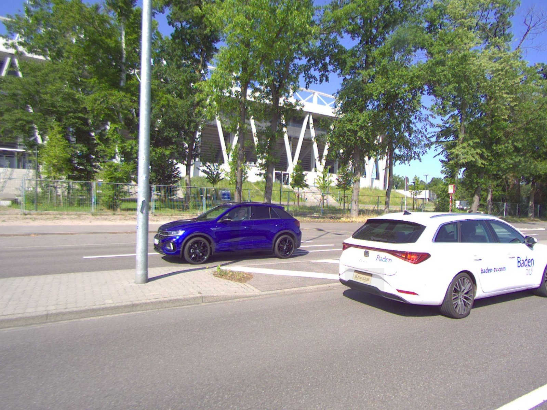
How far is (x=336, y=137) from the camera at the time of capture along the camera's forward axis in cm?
2655

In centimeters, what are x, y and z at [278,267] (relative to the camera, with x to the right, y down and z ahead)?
(11, 141, 792)

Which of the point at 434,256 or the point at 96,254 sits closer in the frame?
the point at 434,256

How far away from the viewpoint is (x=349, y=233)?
4214 millimetres

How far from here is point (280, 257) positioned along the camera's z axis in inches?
375

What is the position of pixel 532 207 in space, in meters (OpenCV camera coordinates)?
(39.43, 0.42, 51.24)

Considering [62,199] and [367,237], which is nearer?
[367,237]

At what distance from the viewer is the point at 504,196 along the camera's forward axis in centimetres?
6234

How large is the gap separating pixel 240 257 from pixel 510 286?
20.2 ft

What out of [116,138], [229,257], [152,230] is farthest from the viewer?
[116,138]

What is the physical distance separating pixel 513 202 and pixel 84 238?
60.2 meters

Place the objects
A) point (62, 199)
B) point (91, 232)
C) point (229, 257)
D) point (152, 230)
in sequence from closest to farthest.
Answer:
point (229, 257) < point (91, 232) < point (152, 230) < point (62, 199)

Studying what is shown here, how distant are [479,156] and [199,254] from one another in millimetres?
34554

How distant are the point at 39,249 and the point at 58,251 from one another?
1.03m

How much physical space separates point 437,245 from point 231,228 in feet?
17.6

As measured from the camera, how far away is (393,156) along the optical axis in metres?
30.2

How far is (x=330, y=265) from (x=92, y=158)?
33.0 metres

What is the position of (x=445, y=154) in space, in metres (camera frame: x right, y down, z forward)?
(17.25, -4.82, 33.74)

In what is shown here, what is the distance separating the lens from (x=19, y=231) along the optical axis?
12.9 m

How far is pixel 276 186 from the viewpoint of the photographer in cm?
6846

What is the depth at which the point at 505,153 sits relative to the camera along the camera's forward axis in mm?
33556

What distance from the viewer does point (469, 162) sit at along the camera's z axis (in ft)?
115
